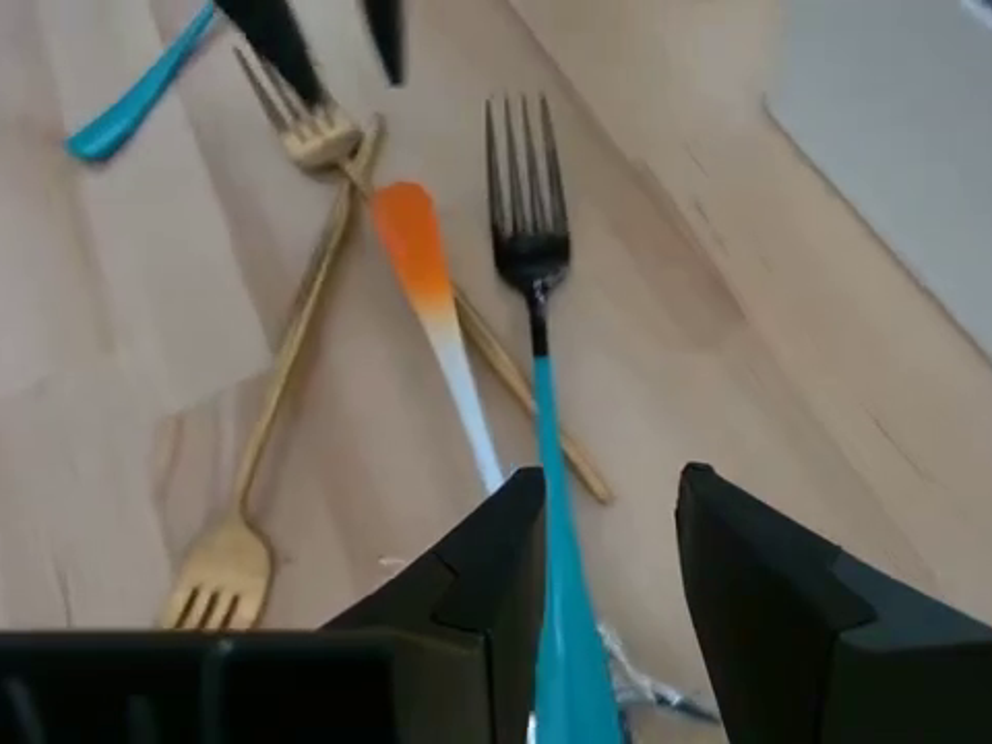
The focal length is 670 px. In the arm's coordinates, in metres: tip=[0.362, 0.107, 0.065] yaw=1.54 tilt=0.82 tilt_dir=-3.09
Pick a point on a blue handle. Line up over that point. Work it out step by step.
Blue handle: pixel (575, 695)
Going straight down, the gripper lands at: (621, 573)
Error right in the picture ≈ -0.012 m
Error up in the picture ≈ -0.029 m
Picture right, in the arm's axes = (cos(yaw), sin(yaw)) = (cos(1.54), sin(1.54)) = (0.031, 1.000)
Picture up, in the arm's axes = (-sin(yaw), cos(yaw)) = (-1.000, 0.031)
Move = error right · picture right + error up · picture up = -0.012 · (0.031, 1.000) + (-0.029) · (-1.000, 0.031) = (0.029, -0.013) m
Goal = tip + move = (0.362, 0.107) + (0.029, -0.013) = (0.391, 0.094) m
Length of the move = √(0.029² + (-0.013)²) = 0.032 m
Lined up before moving (within 0.02 m)? 0.032 ≥ 0.02, so no
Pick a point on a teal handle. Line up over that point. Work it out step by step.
Teal handle: pixel (98, 141)
Going straight down, the gripper lands at: (621, 573)
Error right in the picture ≈ -0.193 m
Error up in the picture ≈ 0.163 m
Picture right, in the arm's axes = (cos(yaw), sin(yaw)) = (cos(1.54), sin(1.54)) = (0.031, 1.000)
Picture up, in the arm's axes = (-sin(yaw), cos(yaw)) = (-1.000, 0.031)
Move = error right · picture right + error up · picture up = -0.193 · (0.031, 1.000) + 0.163 · (-1.000, 0.031) = (-0.169, -0.188) m
Goal = tip + move = (0.362, 0.107) + (-0.169, -0.188) = (0.193, -0.081) m
Length of the move = √((-0.169)² + (-0.188)²) = 0.253 m
Lined up before moving (within 0.02 m)? 0.253 ≥ 0.02, so no
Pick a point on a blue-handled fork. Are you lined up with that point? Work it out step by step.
Blue-handled fork: pixel (530, 218)
Going straight down, the gripper lands at: (621, 573)
Error right in the picture ≈ -0.026 m
Error up in the picture ≈ 0.119 m
Picture right, in the arm's axes = (cos(yaw), sin(yaw)) = (cos(1.54), sin(1.54)) = (0.031, 1.000)
Picture up, in the arm's axes = (-sin(yaw), cos(yaw)) = (-1.000, 0.031)
Move = error right · picture right + error up · picture up = -0.026 · (0.031, 1.000) + 0.119 · (-1.000, 0.031) = (-0.120, -0.022) m
Goal = tip + move = (0.362, 0.107) + (-0.120, -0.022) = (0.242, 0.085) m
Length of the move = √((-0.120)² + (-0.022)²) = 0.122 m
Lined up (within 0.02 m)? 0.122 ≥ 0.02, so no
